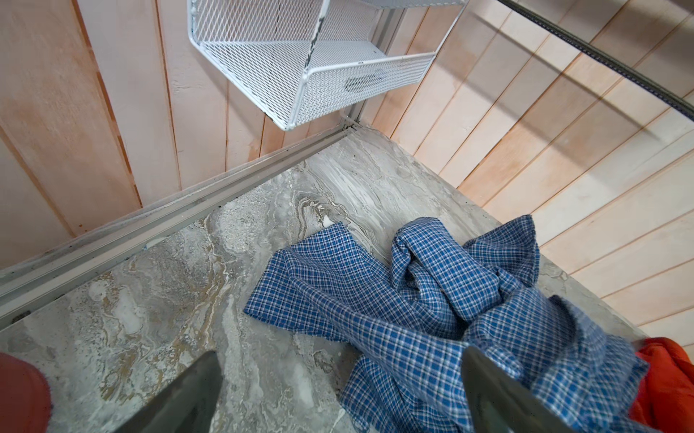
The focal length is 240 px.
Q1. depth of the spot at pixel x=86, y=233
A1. 26.5 centimetres

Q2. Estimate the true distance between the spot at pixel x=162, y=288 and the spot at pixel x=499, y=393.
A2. 25.3 centimetres

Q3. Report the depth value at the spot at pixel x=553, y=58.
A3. 38.1 centimetres

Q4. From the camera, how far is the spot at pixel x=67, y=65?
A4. 17.8 centimetres

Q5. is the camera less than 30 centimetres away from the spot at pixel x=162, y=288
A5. yep

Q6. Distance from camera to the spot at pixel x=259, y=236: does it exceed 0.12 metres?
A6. yep

